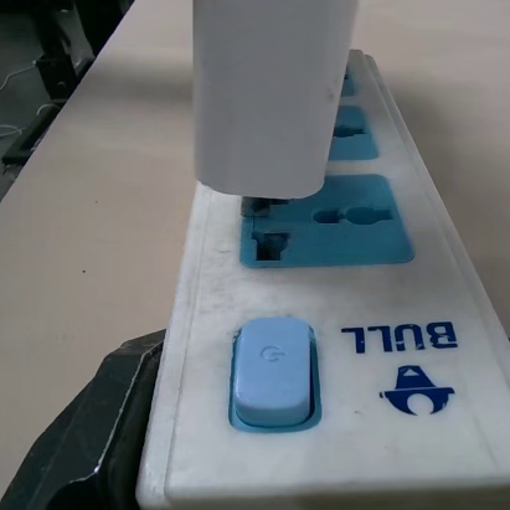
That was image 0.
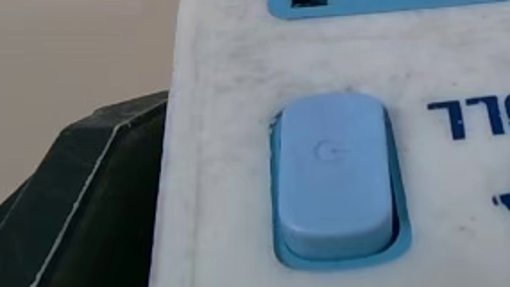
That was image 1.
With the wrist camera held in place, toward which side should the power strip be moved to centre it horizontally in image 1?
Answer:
left
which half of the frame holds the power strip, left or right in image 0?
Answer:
right
